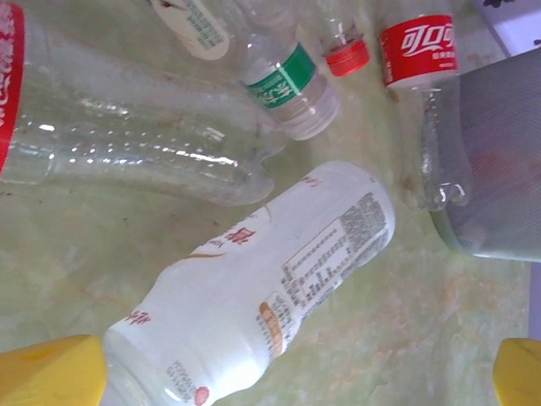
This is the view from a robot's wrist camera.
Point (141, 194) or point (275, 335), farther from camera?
Point (141, 194), I'd say.

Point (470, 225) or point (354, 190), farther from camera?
Point (470, 225), I'd say.

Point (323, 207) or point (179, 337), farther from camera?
Point (323, 207), I'd say.

